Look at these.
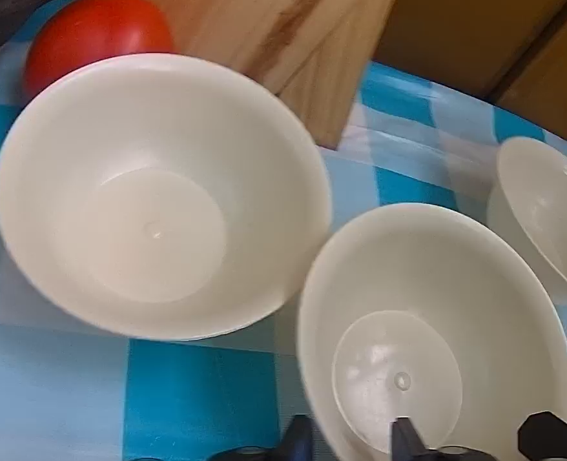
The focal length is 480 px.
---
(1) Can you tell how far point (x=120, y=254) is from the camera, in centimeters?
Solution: ~18.0cm
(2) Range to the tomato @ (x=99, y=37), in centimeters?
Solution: ~17.2cm
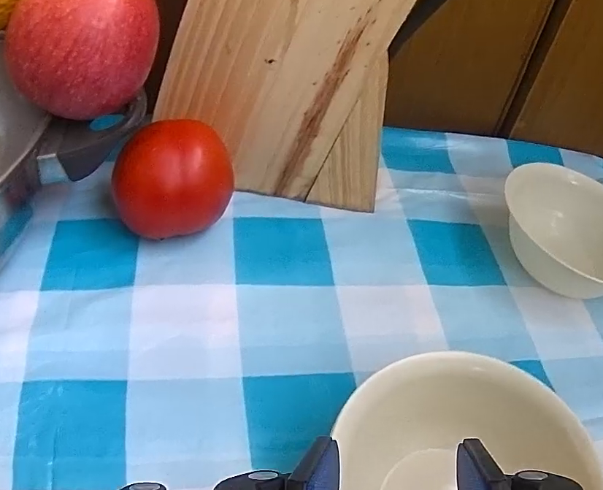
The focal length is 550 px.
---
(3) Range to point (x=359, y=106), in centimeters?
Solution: ~30.1cm
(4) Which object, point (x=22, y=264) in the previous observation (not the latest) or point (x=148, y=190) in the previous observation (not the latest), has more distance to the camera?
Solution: point (x=148, y=190) in the previous observation (not the latest)
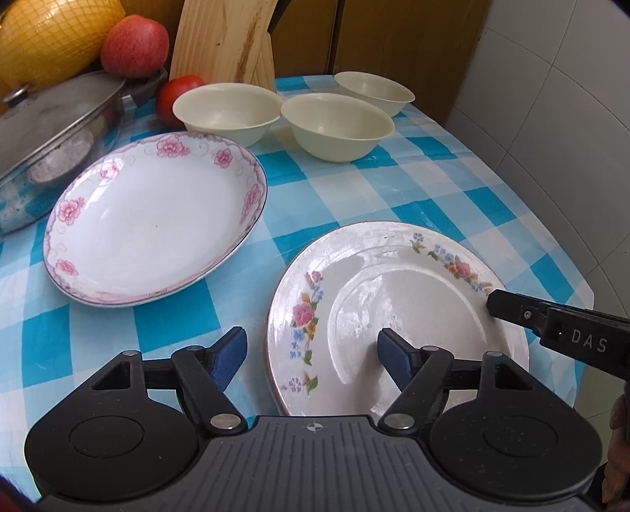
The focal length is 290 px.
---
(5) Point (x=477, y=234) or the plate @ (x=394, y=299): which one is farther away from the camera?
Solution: point (x=477, y=234)
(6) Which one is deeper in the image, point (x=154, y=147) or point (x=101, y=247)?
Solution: point (x=154, y=147)
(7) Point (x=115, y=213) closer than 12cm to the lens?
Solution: no
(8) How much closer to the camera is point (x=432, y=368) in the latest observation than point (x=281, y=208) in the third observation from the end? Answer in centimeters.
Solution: 9.3cm
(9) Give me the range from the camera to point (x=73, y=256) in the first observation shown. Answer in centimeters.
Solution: ~16.8cm
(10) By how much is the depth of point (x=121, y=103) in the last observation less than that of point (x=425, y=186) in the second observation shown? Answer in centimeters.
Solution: 15.7cm
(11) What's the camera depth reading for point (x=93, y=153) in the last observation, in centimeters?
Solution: ~20.5cm
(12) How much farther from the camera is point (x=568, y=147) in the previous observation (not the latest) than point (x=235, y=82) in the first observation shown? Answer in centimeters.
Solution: 25.9cm
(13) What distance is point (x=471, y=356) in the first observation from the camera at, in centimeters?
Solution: ~16.9cm
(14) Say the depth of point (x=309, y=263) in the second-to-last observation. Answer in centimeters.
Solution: ~31.3cm
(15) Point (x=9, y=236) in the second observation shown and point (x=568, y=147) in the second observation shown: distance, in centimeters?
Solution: ~44.0cm
